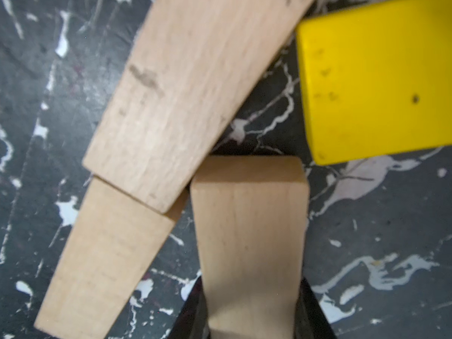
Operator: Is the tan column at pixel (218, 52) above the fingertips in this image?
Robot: Yes.
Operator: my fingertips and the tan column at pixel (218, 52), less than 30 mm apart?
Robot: No.
